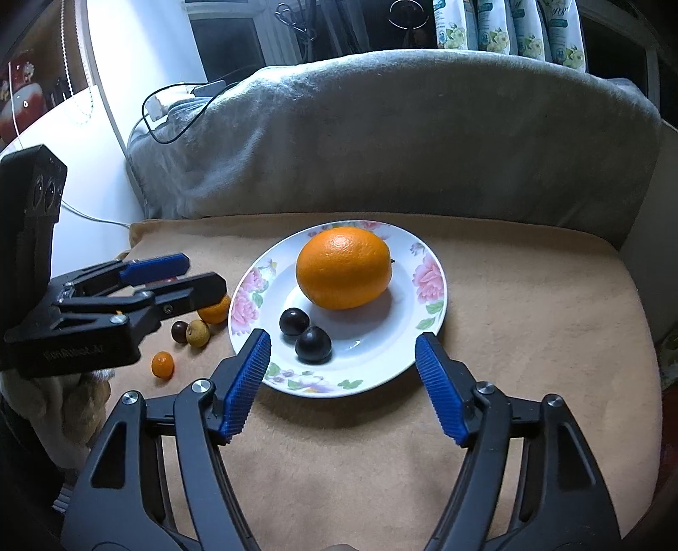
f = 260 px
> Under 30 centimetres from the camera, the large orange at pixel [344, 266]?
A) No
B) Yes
B)
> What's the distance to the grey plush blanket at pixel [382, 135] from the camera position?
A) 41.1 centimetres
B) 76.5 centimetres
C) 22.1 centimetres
C)
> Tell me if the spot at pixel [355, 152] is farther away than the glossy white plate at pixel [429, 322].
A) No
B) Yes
B)
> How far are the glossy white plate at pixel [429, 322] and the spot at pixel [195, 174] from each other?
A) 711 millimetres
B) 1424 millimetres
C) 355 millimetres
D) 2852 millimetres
C)
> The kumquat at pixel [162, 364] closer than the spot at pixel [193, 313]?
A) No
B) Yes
B)
